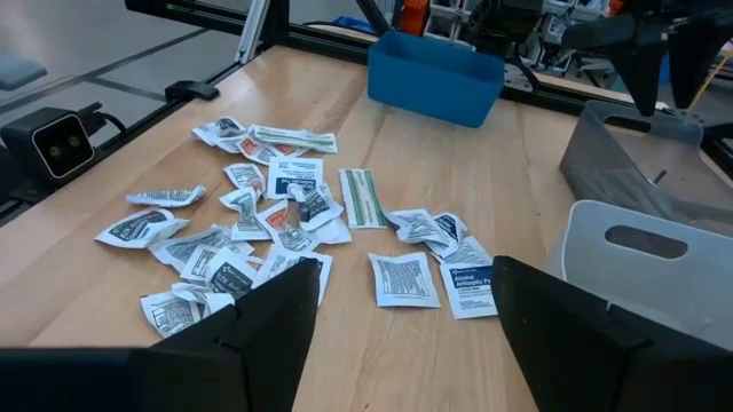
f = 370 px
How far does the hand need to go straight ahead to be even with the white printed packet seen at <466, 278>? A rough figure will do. Roughly 0.16m ahead of the tips.
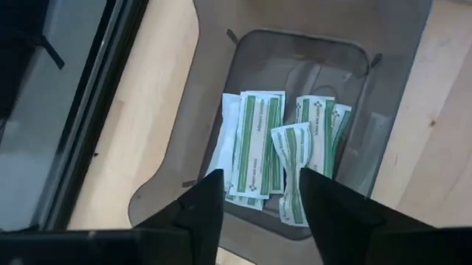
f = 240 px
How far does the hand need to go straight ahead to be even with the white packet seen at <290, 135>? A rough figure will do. Roughly 0.09m ahead of the tips.
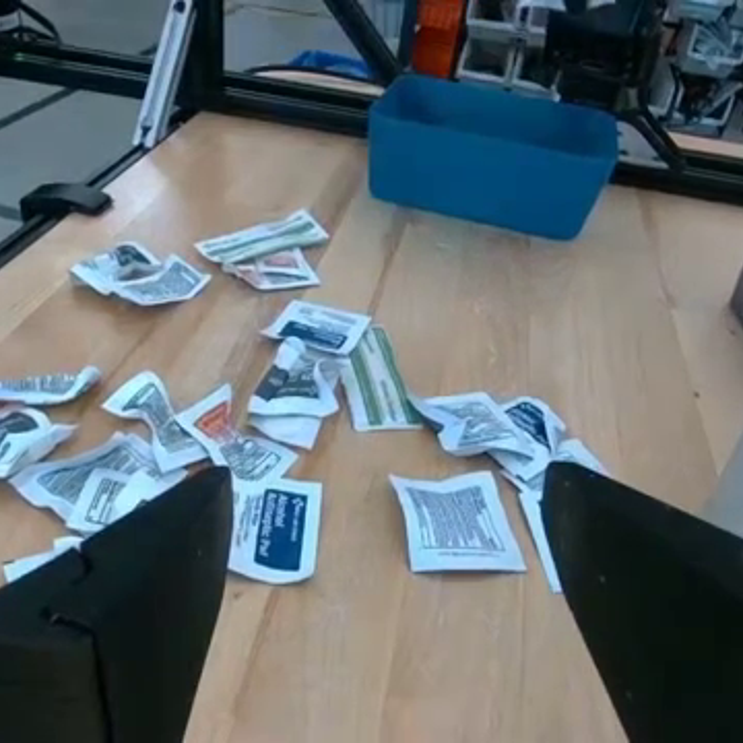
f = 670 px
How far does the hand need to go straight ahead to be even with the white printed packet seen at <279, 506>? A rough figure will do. Roughly 0.15m ahead of the tips.
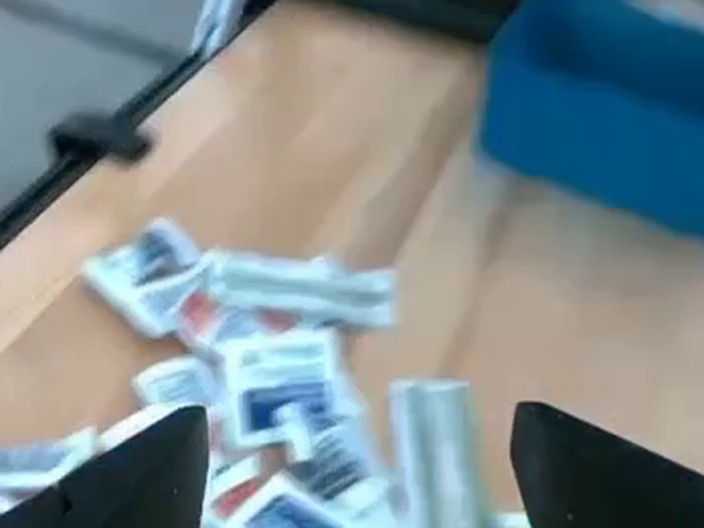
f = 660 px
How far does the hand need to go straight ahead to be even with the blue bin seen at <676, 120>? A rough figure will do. Roughly 0.26m ahead of the tips.
